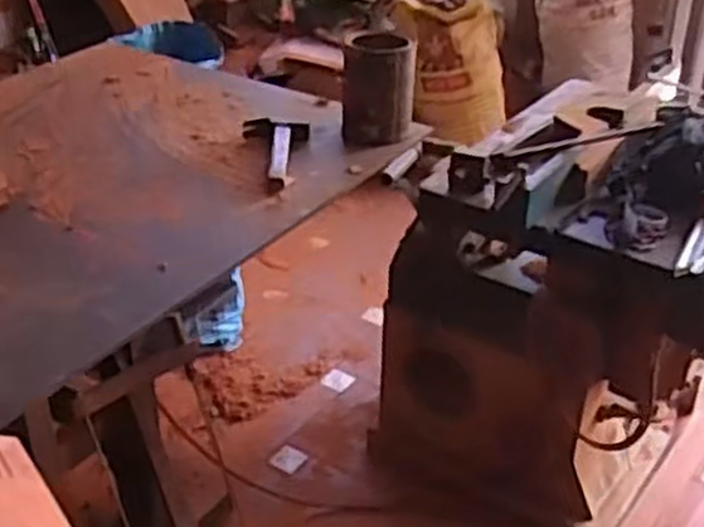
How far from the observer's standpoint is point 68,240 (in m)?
1.328

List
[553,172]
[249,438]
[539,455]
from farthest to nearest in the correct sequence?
[249,438] > [539,455] > [553,172]

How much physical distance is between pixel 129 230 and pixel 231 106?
0.455 meters

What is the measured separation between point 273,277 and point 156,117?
2.980ft

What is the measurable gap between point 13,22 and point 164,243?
1.706 m

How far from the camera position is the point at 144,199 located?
1.425m

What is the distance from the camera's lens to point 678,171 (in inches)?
59.05

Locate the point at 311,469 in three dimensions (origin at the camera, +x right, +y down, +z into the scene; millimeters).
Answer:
(-89, 457, 2040)

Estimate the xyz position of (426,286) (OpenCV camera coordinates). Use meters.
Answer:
(0.153, 0.047, 1.910)

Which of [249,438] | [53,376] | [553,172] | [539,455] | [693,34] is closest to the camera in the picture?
[53,376]

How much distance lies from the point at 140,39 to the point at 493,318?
3.453 feet

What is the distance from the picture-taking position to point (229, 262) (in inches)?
52.29

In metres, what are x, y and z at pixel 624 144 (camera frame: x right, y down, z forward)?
(0.459, -0.202, 1.581)

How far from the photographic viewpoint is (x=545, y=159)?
1.468 meters

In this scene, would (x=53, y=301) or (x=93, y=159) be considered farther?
(x=93, y=159)

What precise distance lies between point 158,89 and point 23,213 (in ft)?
1.708

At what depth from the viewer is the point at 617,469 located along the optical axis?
1.950 m

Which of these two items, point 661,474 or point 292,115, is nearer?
point 292,115

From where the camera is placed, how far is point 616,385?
179.2 centimetres

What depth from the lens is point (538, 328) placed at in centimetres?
178.9

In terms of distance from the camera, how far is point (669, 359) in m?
1.560

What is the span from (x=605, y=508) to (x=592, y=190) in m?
0.723
